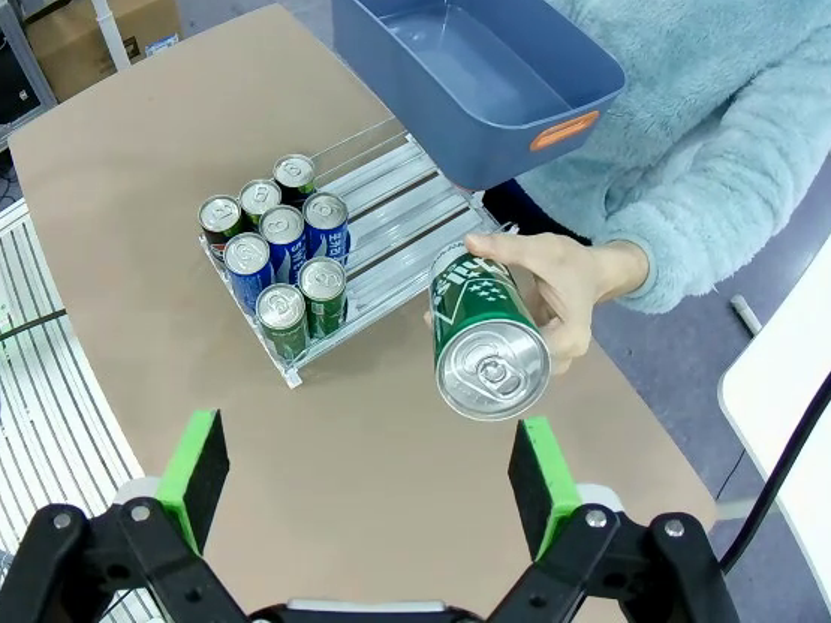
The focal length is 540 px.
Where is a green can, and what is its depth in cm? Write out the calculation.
Pixel: (322, 279)
Edge pixels: (305, 300), (345, 292)
Size in the image = sqrt((345 - 305)^2 + (300 - 292)^2) = 41 px
Real size: about 4.3 cm
Depth = focal length * real size / size in the image = 540 * 4.3 / 41 = 56.6 cm
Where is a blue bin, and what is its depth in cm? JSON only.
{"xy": [488, 75], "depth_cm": 54.8}
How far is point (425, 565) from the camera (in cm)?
57.4
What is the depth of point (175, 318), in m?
0.70
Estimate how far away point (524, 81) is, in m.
0.55
